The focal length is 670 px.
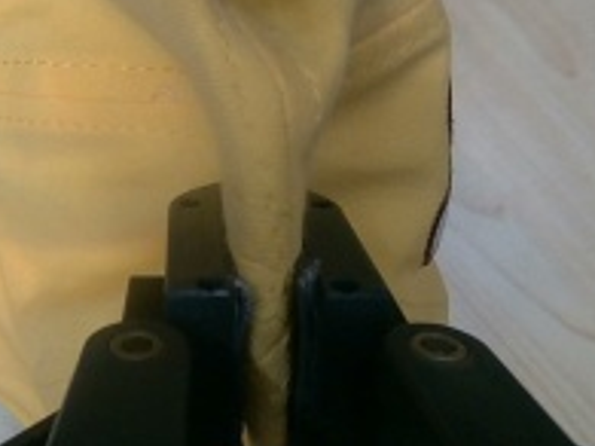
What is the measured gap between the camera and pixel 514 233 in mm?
273

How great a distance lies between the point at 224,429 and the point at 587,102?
243 millimetres

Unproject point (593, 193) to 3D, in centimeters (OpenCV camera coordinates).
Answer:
(11.3, -1.2, 28.2)

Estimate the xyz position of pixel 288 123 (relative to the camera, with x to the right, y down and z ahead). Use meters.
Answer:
(-0.002, -0.013, 0.088)

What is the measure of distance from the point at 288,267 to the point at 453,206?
0.19 meters

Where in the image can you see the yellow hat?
(147, 123)

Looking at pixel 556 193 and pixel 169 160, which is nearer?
pixel 169 160

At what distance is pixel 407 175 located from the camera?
0.15m

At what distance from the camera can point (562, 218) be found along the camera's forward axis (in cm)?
27.9

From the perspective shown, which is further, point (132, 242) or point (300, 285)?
point (132, 242)

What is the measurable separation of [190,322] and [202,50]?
1.39 inches

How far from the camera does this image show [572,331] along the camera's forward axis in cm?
28.1

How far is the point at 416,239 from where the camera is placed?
0.503ft

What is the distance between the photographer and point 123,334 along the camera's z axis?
73mm

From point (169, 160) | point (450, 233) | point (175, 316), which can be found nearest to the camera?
point (175, 316)

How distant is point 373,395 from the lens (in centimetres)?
8.0

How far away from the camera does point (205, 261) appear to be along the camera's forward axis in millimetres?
85

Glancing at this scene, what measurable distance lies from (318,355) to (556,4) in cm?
23.9
